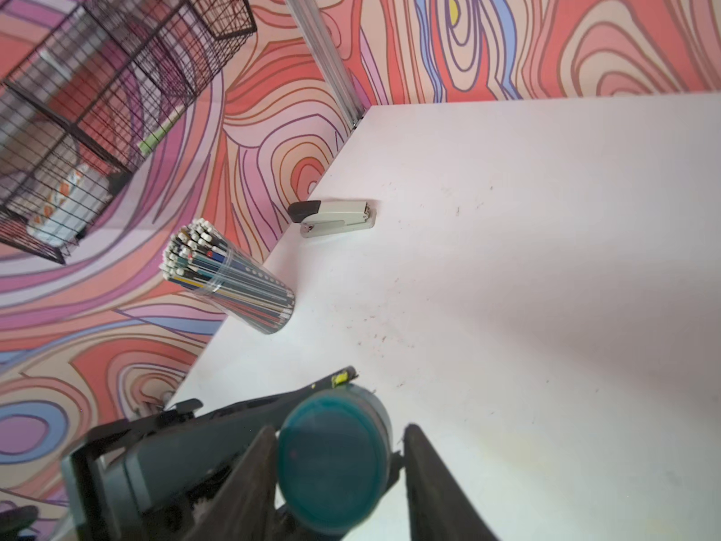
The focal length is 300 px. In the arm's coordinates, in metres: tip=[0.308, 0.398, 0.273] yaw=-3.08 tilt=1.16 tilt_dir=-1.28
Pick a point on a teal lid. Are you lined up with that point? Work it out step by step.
Teal lid: at (332, 460)
Spot straight below the gripper: (345, 442)
Error right in the image ~ 0.002 m
Error up in the image ~ -0.005 m
Image right, in the arm's axes = (cos(yaw), sin(yaw)) = (cos(-3.08), sin(-3.08)) = (-0.998, -0.062)
Image up, in the arm's axes = (-sin(yaw), cos(yaw)) = (0.062, -0.998)
Move = error right * image right + error up * image up = 0.002 * (-0.998, -0.062) + (-0.005) * (0.062, -0.998) = (-0.002, 0.005) m
New position = tip + move = (0.308, 0.398) + (-0.002, 0.005) = (0.306, 0.403) m
Distance to move = sqrt((-0.002)**2 + 0.005**2) = 0.005 m
Lined up (within 0.02 m)? 0.005 < 0.02, so yes
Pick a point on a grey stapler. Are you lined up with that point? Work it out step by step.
Grey stapler: at (332, 217)
Spot straight below the gripper: (345, 442)
Error right in the image ~ -0.133 m
Error up in the image ~ 0.350 m
Image right, in the arm's axes = (cos(yaw), sin(yaw)) = (cos(-3.08), sin(-3.08)) = (-0.998, -0.062)
Image up, in the arm's axes = (-sin(yaw), cos(yaw)) = (0.062, -0.998)
Move = error right * image right + error up * image up = -0.133 * (-0.998, -0.062) + 0.350 * (0.062, -0.998) = (0.154, -0.341) m
New position = tip + move = (0.308, 0.398) + (0.154, -0.341) = (0.462, 0.057) m
Distance to move = sqrt(0.154**2 + (-0.341)**2) = 0.374 m
Lined up (within 0.02 m)? 0.374 >= 0.02, so no
